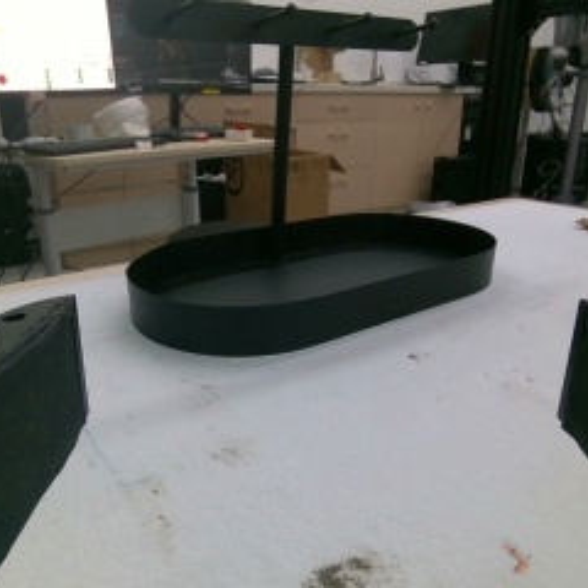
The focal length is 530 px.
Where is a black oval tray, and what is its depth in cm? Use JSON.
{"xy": [263, 290], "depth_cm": 39.7}
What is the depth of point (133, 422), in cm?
23.9
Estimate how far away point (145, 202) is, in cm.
203.8
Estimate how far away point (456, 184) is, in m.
3.296
